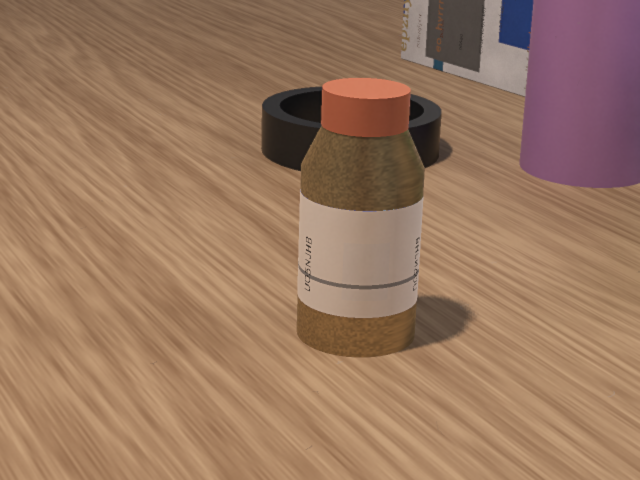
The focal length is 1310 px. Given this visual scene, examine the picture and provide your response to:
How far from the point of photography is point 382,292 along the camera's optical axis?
448mm

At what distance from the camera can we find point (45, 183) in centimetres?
62.7

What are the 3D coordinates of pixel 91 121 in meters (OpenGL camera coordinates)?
(-0.128, 0.067, -0.735)

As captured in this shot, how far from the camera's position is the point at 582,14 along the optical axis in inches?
24.50

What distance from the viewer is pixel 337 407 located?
1.377 feet

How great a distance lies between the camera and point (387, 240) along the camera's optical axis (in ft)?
1.45

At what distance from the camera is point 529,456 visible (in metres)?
0.39

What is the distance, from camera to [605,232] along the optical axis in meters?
0.59

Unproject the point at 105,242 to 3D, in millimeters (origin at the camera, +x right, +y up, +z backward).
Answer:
(-91, -1, -554)

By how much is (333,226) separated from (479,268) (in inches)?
4.61

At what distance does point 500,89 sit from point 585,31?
21.5 cm

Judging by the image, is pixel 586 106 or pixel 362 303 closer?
pixel 362 303

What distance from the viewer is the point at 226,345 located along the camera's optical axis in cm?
46.1

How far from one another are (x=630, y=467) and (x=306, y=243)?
0.13 m

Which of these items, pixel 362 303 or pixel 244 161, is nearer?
pixel 362 303

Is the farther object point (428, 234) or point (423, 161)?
point (423, 161)

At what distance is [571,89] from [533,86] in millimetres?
25
